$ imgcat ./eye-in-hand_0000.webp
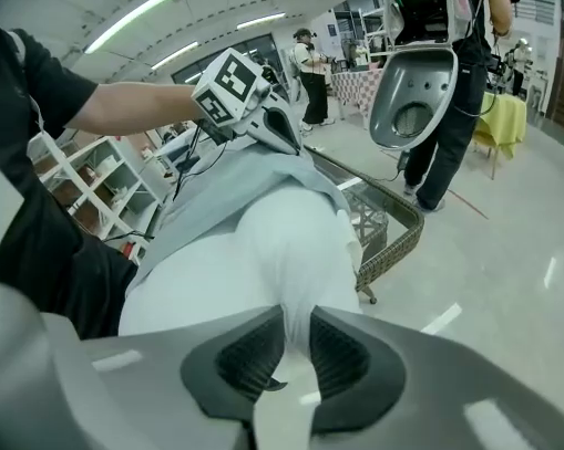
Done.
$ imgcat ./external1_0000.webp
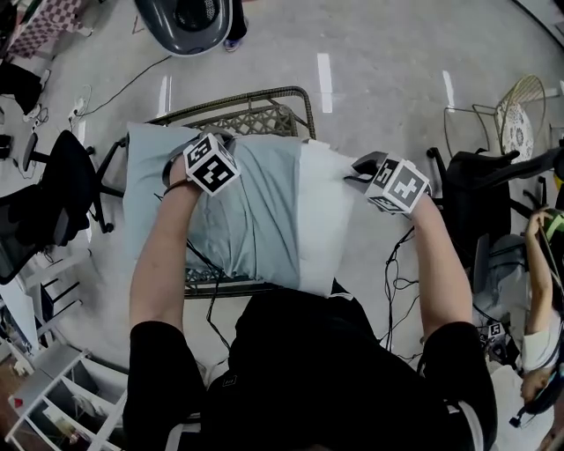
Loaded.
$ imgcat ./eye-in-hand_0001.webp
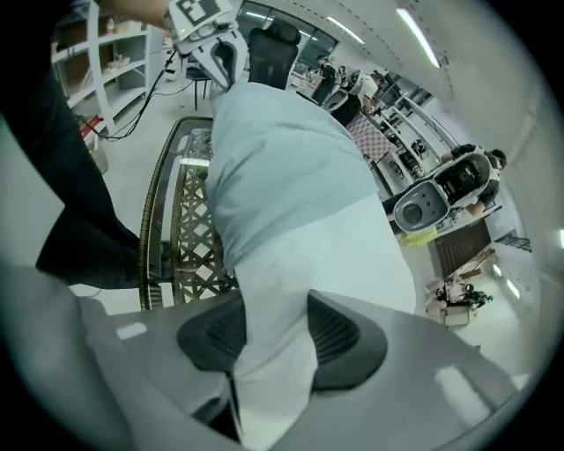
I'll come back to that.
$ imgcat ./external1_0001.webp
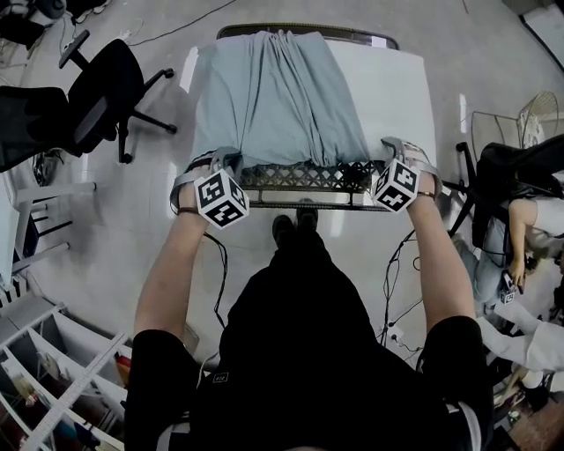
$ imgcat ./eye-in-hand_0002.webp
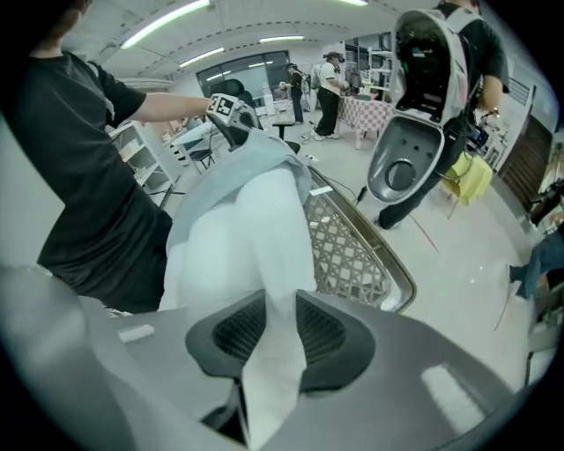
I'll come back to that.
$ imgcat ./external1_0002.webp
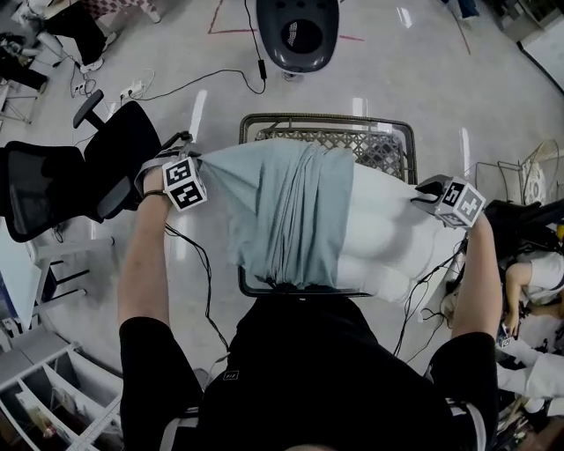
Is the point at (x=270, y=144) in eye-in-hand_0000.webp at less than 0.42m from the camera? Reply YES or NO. YES.
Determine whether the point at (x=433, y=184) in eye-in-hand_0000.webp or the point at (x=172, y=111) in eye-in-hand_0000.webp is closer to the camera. The point at (x=172, y=111) in eye-in-hand_0000.webp.
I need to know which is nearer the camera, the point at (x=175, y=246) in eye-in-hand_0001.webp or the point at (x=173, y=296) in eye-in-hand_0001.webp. The point at (x=173, y=296) in eye-in-hand_0001.webp.
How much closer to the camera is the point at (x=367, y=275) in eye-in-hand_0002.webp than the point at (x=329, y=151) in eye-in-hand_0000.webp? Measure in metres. 1.588m.
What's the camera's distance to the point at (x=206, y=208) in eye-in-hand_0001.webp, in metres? 0.237m.
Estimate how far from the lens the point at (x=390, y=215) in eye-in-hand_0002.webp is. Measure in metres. 0.862m.
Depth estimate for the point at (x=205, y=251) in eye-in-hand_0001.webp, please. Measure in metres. 0.209m.
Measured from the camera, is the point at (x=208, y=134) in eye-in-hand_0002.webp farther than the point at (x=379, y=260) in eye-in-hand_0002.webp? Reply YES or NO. YES.
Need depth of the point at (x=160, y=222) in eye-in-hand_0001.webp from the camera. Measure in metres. 0.189m.
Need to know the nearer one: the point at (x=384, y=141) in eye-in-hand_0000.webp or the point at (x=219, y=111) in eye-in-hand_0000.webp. The point at (x=219, y=111) in eye-in-hand_0000.webp.
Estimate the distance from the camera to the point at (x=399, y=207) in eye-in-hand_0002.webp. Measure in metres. 0.788m.
